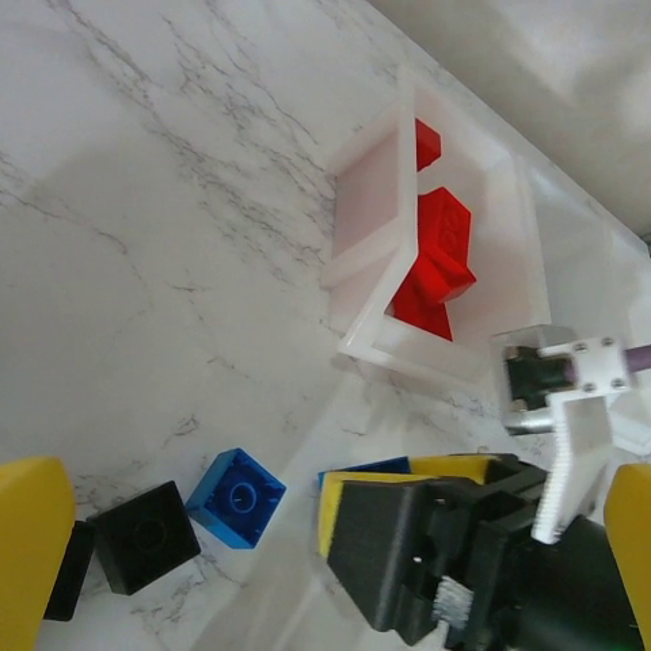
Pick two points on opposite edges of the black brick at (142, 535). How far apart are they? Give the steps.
Real size: about 3.1 cm
Opposite edges: (126, 502), (161, 575)
Apparent size = sqrt((161 - 126)^2 + (575 - 502)^2) = 81 px
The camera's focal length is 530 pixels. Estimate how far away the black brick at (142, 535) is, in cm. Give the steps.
Distance = focal length * real size / apparent size = 530 * 3.1 / 81 = 20.3 cm
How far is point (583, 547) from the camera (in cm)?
18.0
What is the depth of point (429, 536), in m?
0.196
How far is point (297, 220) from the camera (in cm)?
34.2
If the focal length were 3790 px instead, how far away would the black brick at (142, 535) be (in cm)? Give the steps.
Distance = focal length * real size / apparent size = 3790 * 3.1 / 81 = 145.0 cm
